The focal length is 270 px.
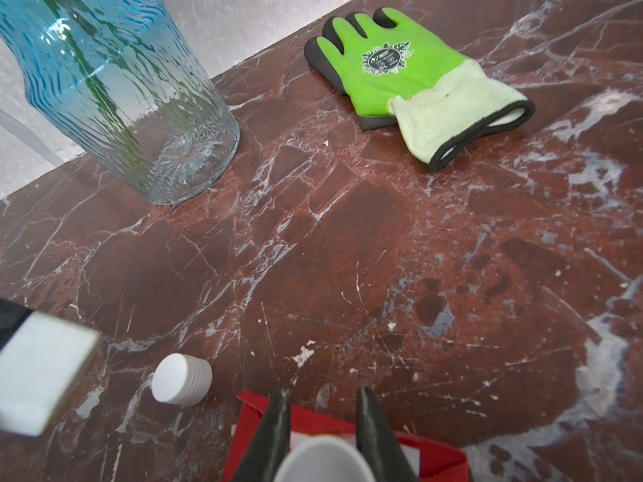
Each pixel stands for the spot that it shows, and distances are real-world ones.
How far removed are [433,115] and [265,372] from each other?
0.199 m

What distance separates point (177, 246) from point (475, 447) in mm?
239

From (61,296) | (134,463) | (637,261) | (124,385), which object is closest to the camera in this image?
(637,261)

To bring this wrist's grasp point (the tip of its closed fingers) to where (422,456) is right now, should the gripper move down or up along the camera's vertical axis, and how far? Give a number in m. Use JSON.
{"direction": "down", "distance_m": 0.034}

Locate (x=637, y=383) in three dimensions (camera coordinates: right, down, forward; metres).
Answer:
(0.125, 0.052, 0.107)

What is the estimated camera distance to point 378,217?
18.4 centimetres

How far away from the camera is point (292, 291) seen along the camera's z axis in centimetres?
17.8

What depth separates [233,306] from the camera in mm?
187

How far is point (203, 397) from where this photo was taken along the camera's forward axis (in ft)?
0.527

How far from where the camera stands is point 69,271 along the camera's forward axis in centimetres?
27.0

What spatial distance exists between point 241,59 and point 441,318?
1.415 feet

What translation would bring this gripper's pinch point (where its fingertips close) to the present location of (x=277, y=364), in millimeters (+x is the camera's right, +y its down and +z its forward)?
(-26, 15, 62)

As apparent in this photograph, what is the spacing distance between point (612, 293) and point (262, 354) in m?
0.178

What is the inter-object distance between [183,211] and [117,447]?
0.172m

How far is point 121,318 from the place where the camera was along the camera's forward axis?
0.215 m

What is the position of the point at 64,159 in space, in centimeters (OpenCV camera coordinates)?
(-42.7, -12.7, 45.1)

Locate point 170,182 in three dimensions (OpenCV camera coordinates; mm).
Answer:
(-139, -50, 250)

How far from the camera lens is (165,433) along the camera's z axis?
0.158 metres

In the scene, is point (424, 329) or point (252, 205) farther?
point (252, 205)

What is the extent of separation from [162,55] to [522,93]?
27.1cm

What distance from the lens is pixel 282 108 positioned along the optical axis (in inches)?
11.50

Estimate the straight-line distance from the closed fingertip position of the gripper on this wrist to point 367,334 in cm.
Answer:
6.0

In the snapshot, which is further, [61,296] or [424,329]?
[61,296]

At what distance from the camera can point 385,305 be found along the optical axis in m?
0.154

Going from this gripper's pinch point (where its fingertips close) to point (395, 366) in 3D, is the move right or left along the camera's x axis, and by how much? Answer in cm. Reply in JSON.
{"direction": "right", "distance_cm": 3.7}

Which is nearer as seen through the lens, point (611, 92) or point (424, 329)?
point (424, 329)

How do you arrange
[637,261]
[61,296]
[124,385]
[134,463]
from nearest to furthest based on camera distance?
1. [637,261]
2. [134,463]
3. [124,385]
4. [61,296]
